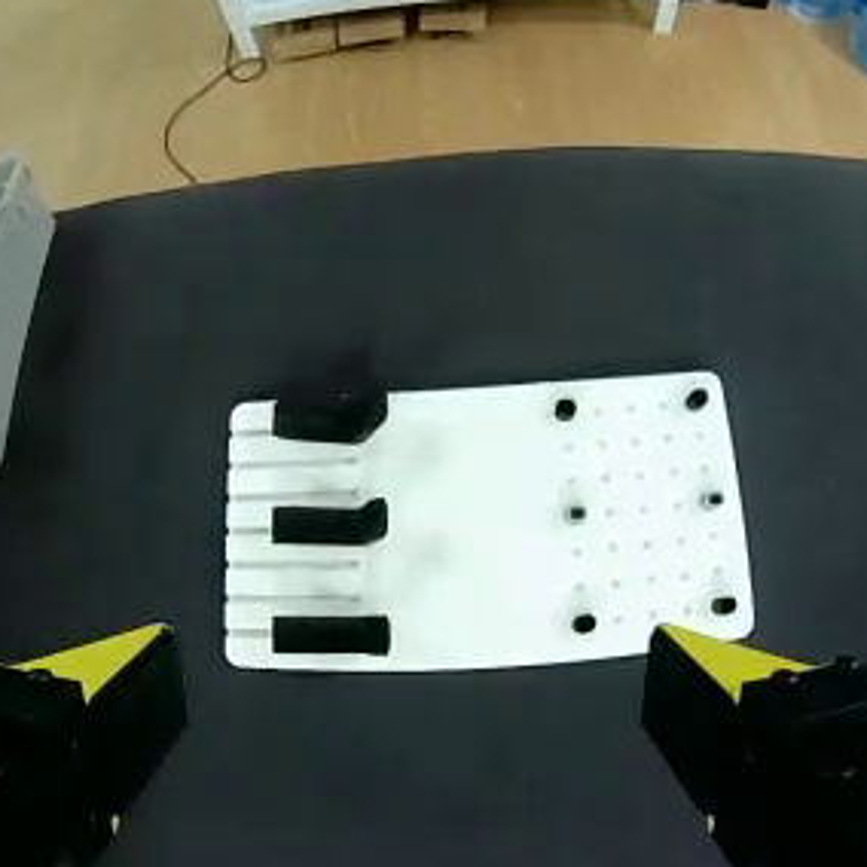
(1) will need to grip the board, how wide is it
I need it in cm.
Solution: 15.8
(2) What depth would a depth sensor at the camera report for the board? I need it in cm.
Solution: 33.1
